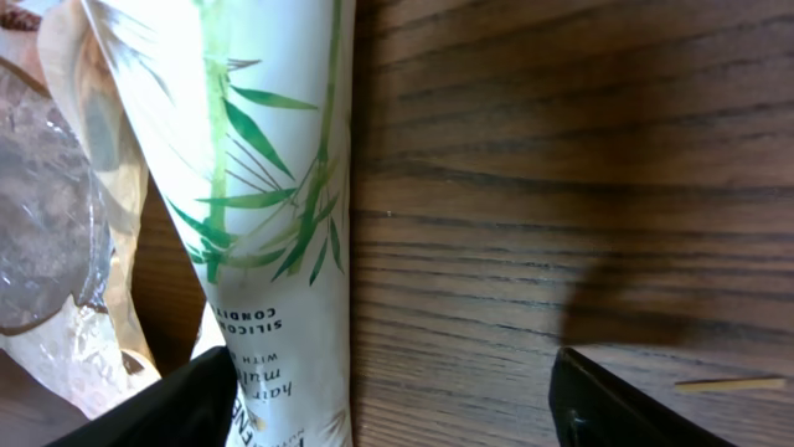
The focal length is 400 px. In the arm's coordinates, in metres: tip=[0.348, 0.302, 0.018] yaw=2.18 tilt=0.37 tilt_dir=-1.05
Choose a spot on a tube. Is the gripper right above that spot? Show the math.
Tube: pixel (230, 67)
Where the gripper would land: (425, 310)
Gap right in the picture ≈ -0.025 m
Gap up in the picture ≈ 0.067 m
Picture right, in the arm's axes = (cos(yaw), sin(yaw)) = (cos(2.18), sin(2.18)) = (-0.572, 0.820)
Picture up, in the arm's axes = (-sin(yaw), cos(yaw)) = (-0.820, -0.572)
Move = gap right × picture right + gap up × picture up = -0.025 × (-0.572, 0.820) + 0.067 × (-0.820, -0.572) = (-0.041, -0.059) m
New position = tip + move = (0.348, 0.302) + (-0.041, -0.059) = (0.307, 0.243) m
Length of the move = √((-0.041)² + (-0.059)²) = 0.072 m
Lined up (within 0.02 m)? 0.072 ≥ 0.02, so no
